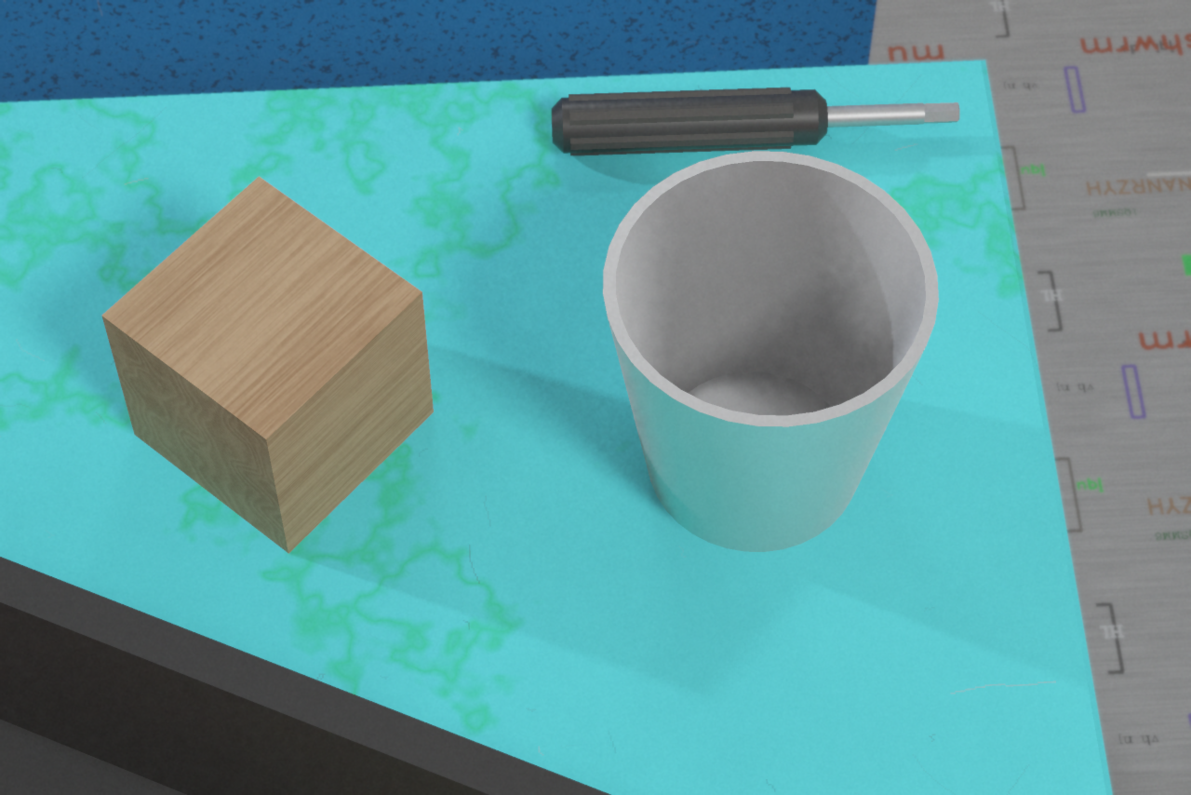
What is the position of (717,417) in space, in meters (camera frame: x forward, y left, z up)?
(0.616, -0.028, -0.005)

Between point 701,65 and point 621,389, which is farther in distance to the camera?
point 701,65

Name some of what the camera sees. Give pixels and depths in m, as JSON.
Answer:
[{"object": "cup", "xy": [766, 335], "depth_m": 0.703}, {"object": "screwdriver", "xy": [717, 120], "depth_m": 0.746}]

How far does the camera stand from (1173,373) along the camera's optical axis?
5.916ft

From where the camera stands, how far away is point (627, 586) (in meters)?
0.684

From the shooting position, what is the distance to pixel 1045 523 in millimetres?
694

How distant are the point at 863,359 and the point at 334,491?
0.140 meters

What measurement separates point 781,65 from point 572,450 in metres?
0.424

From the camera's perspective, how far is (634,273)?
65.5 cm

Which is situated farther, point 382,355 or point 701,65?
point 701,65

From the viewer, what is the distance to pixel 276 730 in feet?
1.940

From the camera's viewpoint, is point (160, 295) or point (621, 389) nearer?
point (160, 295)

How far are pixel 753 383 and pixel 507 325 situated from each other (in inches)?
2.72

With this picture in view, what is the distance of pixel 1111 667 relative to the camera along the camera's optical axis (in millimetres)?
1685

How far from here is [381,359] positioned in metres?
0.668

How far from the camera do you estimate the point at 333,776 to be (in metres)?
0.600

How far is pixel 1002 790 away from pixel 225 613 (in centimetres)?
19.9

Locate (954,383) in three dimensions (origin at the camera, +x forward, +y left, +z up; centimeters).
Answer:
(71.7, -9.6, 0.4)
